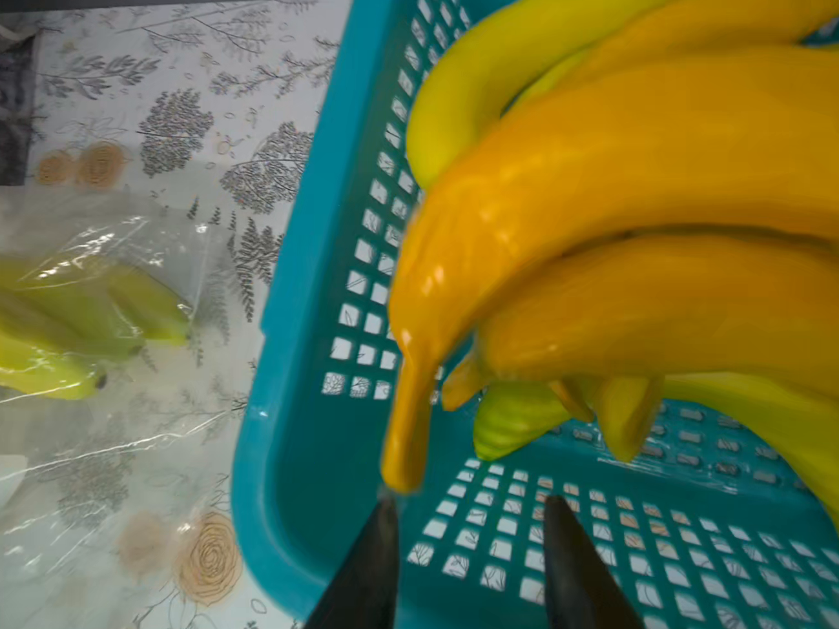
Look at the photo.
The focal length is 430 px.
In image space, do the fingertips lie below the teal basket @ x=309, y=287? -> yes
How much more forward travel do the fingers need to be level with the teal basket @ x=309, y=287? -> 5.2 centimeters
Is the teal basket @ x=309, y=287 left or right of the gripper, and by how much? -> left by 4.7 centimeters
